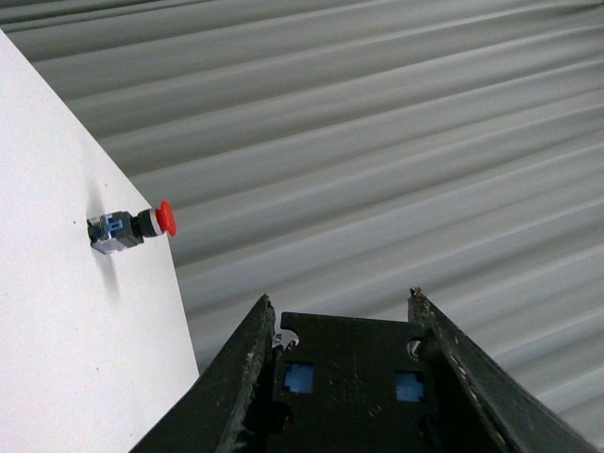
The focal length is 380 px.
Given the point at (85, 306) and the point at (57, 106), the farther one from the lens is the point at (57, 106).
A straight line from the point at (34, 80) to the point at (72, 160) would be 3.0 in long.
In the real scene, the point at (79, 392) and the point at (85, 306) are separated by 2.9 in, point to point.
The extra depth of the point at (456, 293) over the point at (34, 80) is 24.3 in.
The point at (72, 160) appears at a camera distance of 14.8 in.
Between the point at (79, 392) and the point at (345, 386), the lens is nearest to the point at (345, 386).
